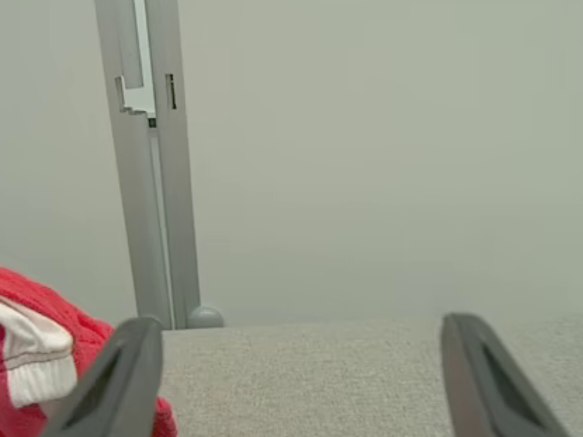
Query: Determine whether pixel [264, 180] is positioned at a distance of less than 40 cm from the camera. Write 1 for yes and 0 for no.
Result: 0
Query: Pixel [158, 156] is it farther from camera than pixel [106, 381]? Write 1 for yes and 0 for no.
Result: 1
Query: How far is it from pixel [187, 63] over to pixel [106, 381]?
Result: Looks like 64.9 cm.
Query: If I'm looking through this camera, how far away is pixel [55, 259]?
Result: Roughly 75.8 cm.
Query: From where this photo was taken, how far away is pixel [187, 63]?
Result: Around 71.2 cm.
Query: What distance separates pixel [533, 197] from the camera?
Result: Pixel [533, 197] sits about 77.0 cm away.
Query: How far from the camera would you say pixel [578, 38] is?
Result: It's 71.9 cm away.
